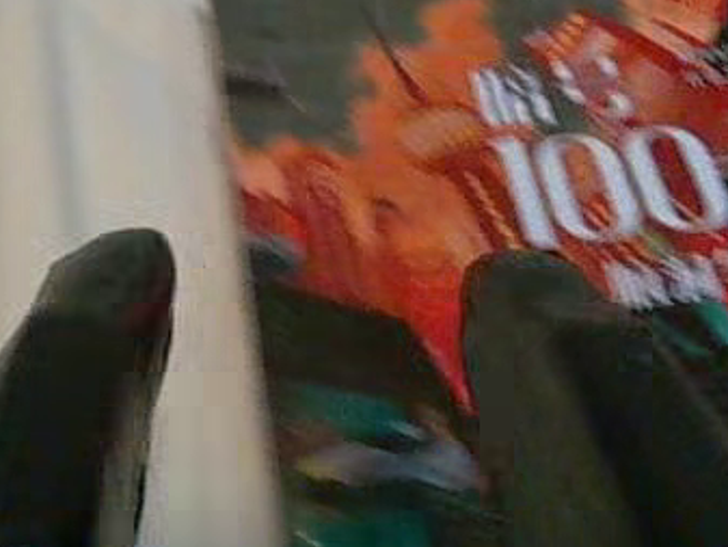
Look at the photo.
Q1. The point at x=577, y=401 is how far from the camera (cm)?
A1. 7.2 centimeters

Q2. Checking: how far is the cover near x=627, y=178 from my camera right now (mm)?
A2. 190 millimeters

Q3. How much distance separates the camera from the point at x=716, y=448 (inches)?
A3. 2.7 inches

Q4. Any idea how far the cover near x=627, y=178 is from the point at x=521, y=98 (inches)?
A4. 1.1 inches

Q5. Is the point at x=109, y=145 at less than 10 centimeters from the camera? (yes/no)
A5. no

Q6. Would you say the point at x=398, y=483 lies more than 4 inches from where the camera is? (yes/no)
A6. yes

